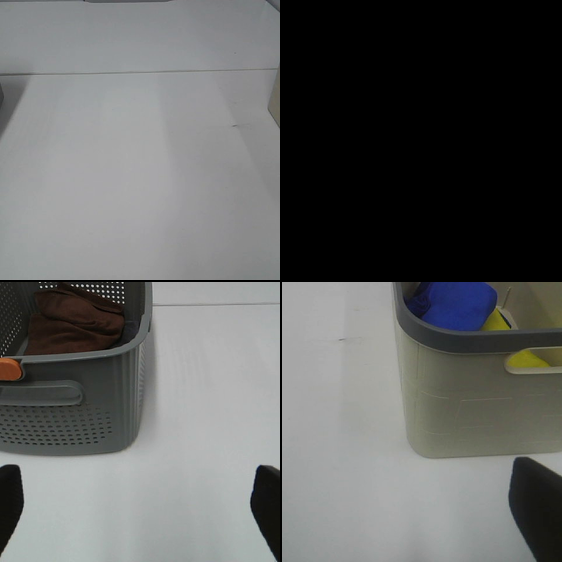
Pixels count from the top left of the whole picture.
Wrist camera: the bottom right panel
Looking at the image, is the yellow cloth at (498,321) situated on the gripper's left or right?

right

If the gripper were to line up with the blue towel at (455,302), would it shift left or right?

right

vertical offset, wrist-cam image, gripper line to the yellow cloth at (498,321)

up by 1.1 cm

